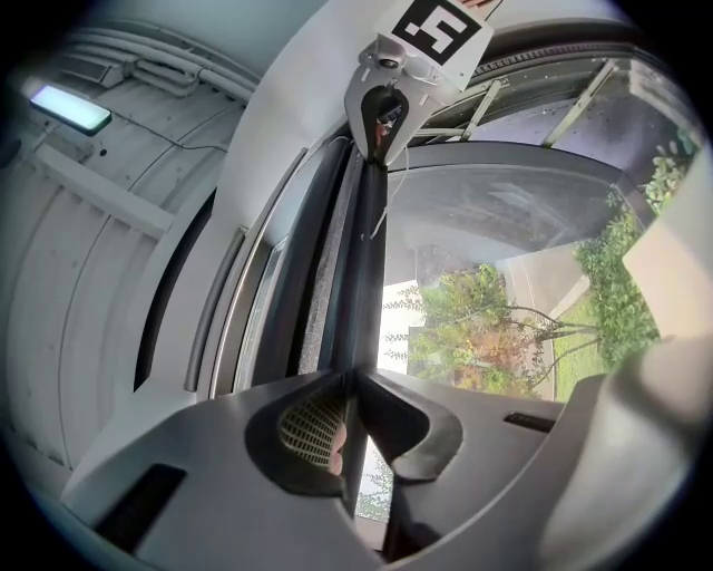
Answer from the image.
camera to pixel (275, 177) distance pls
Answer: Close to 47 centimetres.
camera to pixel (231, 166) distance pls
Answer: Close to 42 centimetres.
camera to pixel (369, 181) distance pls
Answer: Close to 16 centimetres.
